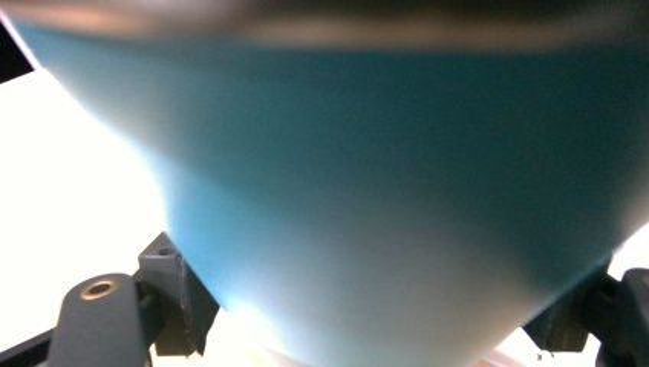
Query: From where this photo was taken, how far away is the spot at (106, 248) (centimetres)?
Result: roughly 21.5 centimetres
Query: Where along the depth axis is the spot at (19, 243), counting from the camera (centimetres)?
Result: roughly 22.1 centimetres
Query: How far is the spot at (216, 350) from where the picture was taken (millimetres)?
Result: roughly 167 millimetres
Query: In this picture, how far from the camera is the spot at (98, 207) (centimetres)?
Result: roughly 24.0 centimetres
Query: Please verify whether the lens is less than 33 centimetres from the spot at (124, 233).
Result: yes
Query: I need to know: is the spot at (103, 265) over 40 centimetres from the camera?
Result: no
